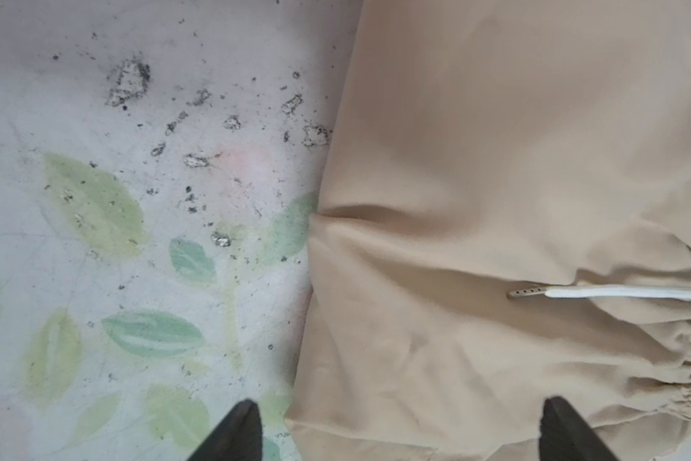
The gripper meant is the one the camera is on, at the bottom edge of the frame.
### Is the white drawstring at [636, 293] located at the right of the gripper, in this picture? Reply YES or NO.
YES

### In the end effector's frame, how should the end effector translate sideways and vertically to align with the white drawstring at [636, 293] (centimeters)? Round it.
11 to the right / 5 down

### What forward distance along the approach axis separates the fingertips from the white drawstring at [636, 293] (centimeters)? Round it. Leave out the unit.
10

